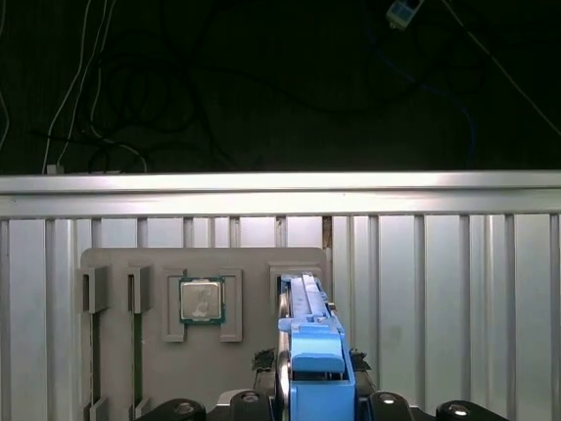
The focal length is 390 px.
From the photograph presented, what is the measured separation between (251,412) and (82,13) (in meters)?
1.40

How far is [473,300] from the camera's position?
1.089 feet

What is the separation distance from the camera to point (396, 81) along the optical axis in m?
1.17

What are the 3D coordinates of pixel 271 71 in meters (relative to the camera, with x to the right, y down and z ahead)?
(-0.026, -0.415, 1.171)

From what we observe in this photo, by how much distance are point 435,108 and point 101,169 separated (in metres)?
1.03

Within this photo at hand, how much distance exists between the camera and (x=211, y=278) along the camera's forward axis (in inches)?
12.35

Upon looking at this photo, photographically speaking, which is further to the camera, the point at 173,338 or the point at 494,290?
the point at 494,290

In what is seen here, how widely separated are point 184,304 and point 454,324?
0.758ft

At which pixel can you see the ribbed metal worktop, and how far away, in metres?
(458, 305), 0.332 metres

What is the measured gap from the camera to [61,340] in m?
0.33

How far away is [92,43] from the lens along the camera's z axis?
1183 mm

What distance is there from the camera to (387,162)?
1.17 metres

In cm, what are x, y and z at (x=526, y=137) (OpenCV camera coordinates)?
(74.9, -22.2, 117.3)

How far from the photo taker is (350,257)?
33.4 cm

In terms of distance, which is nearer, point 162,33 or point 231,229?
point 231,229

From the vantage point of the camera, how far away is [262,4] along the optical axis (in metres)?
1.17

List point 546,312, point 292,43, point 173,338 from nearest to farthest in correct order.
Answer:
1. point 173,338
2. point 546,312
3. point 292,43

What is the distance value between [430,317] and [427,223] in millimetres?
82
